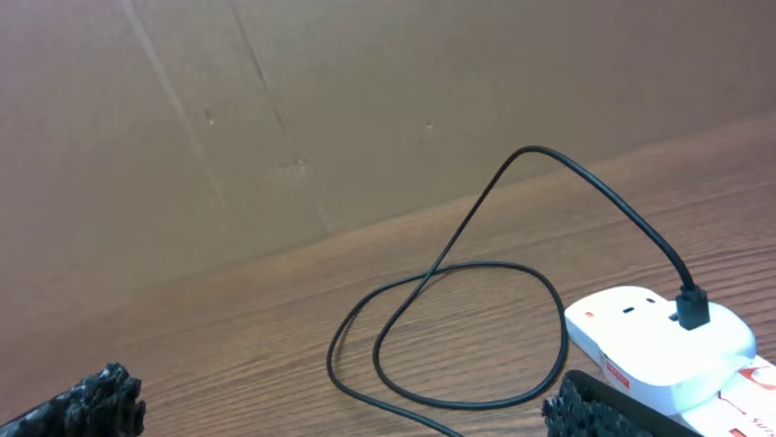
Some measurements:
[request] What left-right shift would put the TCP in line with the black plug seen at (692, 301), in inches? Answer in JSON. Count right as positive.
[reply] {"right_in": 7.0}
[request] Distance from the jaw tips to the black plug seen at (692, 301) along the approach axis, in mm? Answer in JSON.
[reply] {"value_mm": 115}
